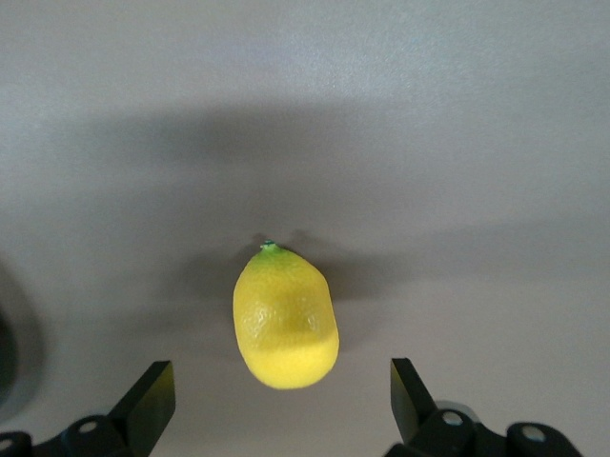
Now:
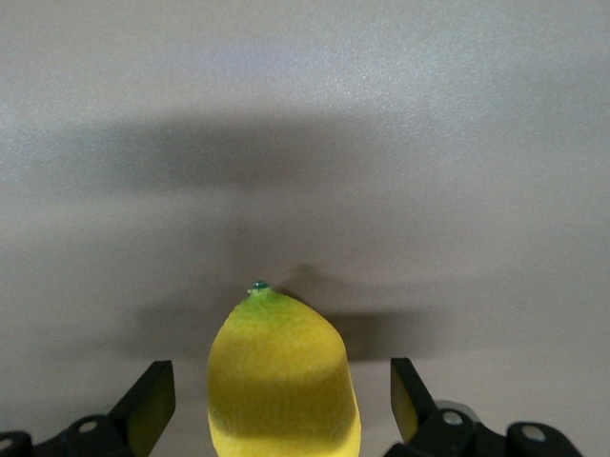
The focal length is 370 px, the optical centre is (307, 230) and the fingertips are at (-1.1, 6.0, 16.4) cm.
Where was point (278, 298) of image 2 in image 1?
[282, 251]
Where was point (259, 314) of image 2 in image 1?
[269, 261]
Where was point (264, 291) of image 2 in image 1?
[271, 246]
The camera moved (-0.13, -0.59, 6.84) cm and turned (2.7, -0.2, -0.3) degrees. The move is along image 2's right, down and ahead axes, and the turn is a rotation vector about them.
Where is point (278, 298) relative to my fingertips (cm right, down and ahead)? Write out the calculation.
Match in image 1: (282, 251)
Lens distortion: small
With the camera's turn undone = (282, 251) rotated by (-2.7, 0.2, 0.3) degrees = (283, 268)
Parallax in y = 268 - 298 = -30 px
Pixels from centre = 268 - 230 = 38 px
Depth = (focal length × move down - pixels from centre × move ahead) / parallax = (370 × (-0.59) - 38 × 6.84) / (-30) = (-218.3 - 259.92) / (-30) = -478.22 / (-30) = 15.9 cm
Right of the camera = (x - centre x) × depth / focal length = (278 - 307) × 15.9 / 370 = -1.2 cm
Down from the camera = (y - centre y) × depth / focal length = (298 - 230) × 15.9 / 370 = 2.9 cm
From the fingertips = (right, down, depth) - fingertips = (-1.2, 2.9, 15.9) - (-1.1, 6.0, 16.4) = (-0.1, -3.1, -0.5) cm
Is that point where the fingertips would close? no
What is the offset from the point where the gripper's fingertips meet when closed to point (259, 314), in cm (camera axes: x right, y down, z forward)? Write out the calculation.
Match in image 1: (269, 261)
Lens distortion: small
With the camera's turn undone = (269, 261) rotated by (-2.7, 0.2, 0.3) degrees = (270, 278)
Parallax in y = 278 - 314 = -36 px
Pixels from centre = 278 - 230 = 48 px
Depth = (focal length × move down - pixels from centre × move ahead) / parallax = (370 × (-0.59) - 48 × 6.84) / (-36) = (-218.3 - 328.32) / (-36) = -546.62 / (-36) = 15.2 cm
Right of the camera = (x - centre x) × depth / focal length = (259 - 307) × 15.2 / 370 = -2.0 cm
Down from the camera = (y - centre y) × depth / focal length = (314 - 230) × 15.2 / 370 = 3.5 cm
From the fingertips = (right, down, depth) - fingertips = (-2.0, 3.5, 15.2) - (-1.1, 6.0, 16.4) = (-0.9, -2.5, -1.2) cm
Is that point where the fingertips would close? no
